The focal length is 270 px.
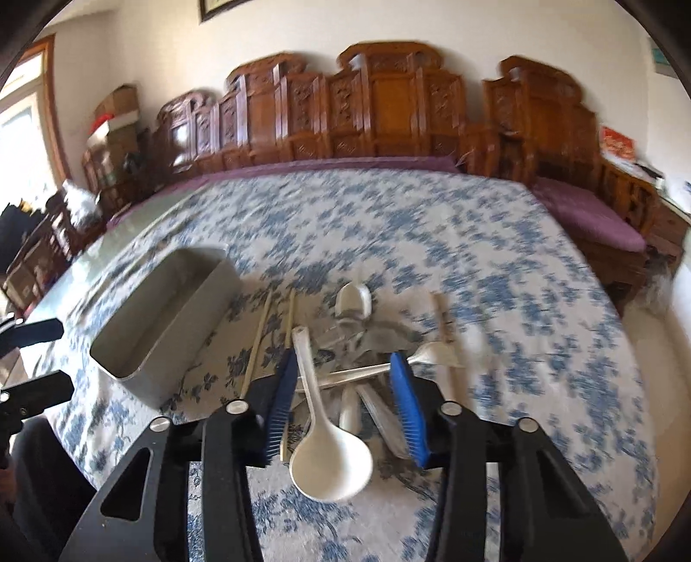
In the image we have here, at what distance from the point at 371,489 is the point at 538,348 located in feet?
0.683

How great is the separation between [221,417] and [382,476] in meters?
0.144

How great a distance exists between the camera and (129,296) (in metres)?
0.261

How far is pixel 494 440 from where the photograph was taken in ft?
0.209

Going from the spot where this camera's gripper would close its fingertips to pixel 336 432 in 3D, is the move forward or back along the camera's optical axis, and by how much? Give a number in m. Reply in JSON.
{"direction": "forward", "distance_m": 0.046}

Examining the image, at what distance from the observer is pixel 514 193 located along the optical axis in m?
0.511

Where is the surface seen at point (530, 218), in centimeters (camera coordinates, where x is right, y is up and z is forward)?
(36.6, 14.5, 41.6)

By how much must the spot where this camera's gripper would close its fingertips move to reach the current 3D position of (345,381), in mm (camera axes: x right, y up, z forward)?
(0, -34, 74)

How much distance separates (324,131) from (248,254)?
1.097 metres

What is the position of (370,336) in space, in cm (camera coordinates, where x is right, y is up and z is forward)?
(2.5, -4.3, 25.4)

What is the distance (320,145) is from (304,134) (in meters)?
0.111

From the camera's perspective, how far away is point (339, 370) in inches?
9.00

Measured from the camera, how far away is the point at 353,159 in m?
1.182

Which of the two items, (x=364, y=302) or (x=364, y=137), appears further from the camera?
(x=364, y=137)

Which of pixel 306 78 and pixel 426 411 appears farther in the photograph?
pixel 306 78

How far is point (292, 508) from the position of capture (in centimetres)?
14.1

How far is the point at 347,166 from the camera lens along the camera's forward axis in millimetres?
1104

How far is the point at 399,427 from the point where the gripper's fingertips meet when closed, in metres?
0.095

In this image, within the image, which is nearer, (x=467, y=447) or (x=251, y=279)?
(x=467, y=447)

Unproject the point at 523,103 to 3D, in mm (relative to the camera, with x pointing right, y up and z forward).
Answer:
(876, 921, 823)

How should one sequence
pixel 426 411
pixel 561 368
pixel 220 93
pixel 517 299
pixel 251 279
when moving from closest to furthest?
pixel 426 411 < pixel 561 368 < pixel 517 299 < pixel 251 279 < pixel 220 93

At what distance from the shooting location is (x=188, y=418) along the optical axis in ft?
0.647

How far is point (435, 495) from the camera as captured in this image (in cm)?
13.8

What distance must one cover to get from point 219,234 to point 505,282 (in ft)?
1.582

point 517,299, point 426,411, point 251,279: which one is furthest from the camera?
point 251,279

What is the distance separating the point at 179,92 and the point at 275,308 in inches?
78.69

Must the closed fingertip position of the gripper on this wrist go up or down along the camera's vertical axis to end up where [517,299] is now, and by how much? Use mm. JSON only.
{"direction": "up", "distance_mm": 27}
